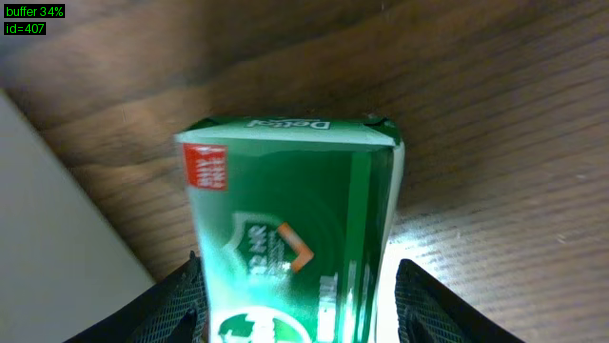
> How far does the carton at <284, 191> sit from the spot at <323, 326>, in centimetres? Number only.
3.9
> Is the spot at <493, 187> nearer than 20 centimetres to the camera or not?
Yes.
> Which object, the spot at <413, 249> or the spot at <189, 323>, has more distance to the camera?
spot at <413, 249>
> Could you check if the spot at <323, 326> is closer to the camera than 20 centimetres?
Yes.
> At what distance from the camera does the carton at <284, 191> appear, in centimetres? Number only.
7.1
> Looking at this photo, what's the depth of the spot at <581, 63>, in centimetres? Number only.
8.0
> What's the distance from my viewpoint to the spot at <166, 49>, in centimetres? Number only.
9.3
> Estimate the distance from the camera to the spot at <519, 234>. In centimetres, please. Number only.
10.0
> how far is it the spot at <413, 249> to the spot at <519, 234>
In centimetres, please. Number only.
3.4
